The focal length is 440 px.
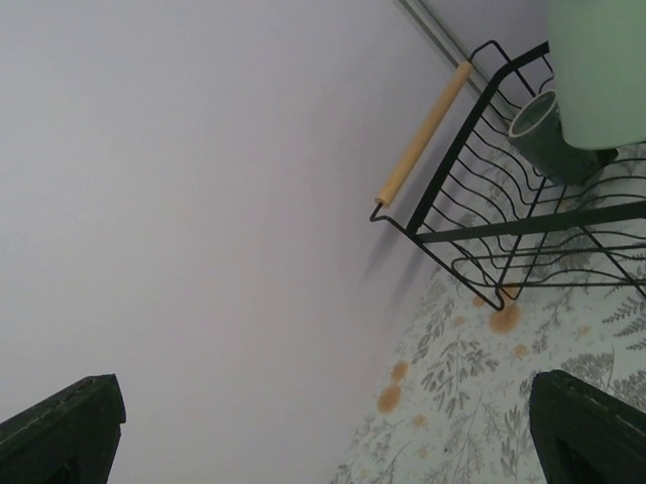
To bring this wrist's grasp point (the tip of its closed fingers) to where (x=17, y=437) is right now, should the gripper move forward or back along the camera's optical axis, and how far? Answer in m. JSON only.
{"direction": "back", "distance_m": 0.030}

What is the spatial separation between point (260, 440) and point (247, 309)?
6.09 inches

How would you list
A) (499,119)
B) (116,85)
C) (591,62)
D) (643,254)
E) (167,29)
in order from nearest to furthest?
(591,62) → (643,254) → (116,85) → (167,29) → (499,119)

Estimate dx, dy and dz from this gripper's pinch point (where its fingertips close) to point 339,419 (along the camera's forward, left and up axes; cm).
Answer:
(47.5, -2.1, -19.8)

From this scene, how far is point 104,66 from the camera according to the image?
0.460m

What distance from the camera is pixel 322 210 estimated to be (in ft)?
1.926

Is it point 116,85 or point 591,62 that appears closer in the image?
point 591,62

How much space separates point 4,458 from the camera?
6.2 cm

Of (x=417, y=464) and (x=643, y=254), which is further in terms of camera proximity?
(x=417, y=464)

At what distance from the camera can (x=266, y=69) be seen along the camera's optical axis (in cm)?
56.4

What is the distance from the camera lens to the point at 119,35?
1.543ft

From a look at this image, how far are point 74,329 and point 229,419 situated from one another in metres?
0.195

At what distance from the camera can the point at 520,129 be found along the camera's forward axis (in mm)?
537

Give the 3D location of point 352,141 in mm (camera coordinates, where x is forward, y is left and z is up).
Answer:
(624, -42, 143)

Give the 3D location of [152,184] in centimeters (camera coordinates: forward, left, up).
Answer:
(47.5, 18.7, 6.4)

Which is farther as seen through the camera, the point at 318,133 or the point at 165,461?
the point at 318,133

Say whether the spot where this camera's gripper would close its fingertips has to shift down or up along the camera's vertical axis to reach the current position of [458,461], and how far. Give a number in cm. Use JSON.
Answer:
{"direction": "down", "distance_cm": 18.5}

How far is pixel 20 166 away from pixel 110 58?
0.149 metres

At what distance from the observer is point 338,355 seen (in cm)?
57.8

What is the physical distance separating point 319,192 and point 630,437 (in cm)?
53.4

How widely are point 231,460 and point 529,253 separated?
1.395 feet

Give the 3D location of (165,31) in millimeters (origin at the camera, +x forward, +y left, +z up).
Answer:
(497, 183, 243)

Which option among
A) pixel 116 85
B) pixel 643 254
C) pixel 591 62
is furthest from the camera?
pixel 116 85

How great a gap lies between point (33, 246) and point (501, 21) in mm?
706

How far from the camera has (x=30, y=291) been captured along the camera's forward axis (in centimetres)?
40.8

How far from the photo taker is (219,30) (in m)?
0.534

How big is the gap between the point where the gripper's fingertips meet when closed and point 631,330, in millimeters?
409
